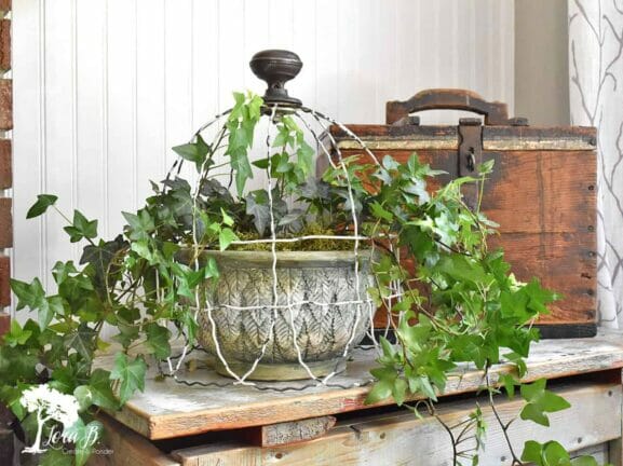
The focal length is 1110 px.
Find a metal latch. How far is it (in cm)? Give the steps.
Pixel: (470, 145)
Opposite edges: (464, 176), (472, 118)
Apparent size = √((472 − 464)² + (176 − 118)²) = 59 px
Actual size ≈ 8.1 cm
Distance = focal length × actual size ÷ apparent size = 1110 × 8.1 ÷ 59 = 152.4 cm
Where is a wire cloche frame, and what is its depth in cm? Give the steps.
Pixel: (280, 276)
Opposite edges: (280, 389), (299, 59)
Apparent size = √((299 − 280)² + (389 − 59)²) = 331 px
Actual size ≈ 37.1 cm
Distance = focal length × actual size ÷ apparent size = 1110 × 37.1 ÷ 331 = 124.4 cm
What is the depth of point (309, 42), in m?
1.818
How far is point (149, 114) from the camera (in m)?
1.645
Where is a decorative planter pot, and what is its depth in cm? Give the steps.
Pixel: (295, 317)
Opposite edges: (200, 326), (368, 300)
Apparent size = √((368 − 200)² + (326 − 300)²) = 170 px
Actual size ≈ 18.9 cm
Distance = focal length × actual size ÷ apparent size = 1110 × 18.9 ÷ 170 = 123.4 cm
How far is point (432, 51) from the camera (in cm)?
199.3
